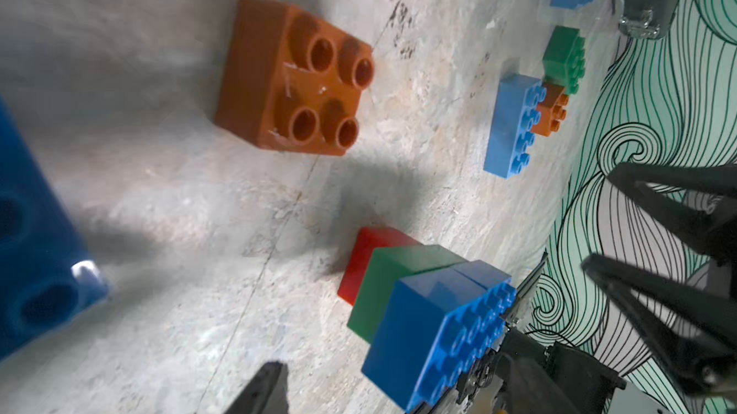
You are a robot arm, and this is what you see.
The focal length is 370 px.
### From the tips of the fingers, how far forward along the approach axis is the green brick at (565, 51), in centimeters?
25.8 centimeters

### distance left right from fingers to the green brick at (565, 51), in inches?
right 5.6 inches

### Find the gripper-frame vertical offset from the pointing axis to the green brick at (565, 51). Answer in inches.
up 1.1 inches

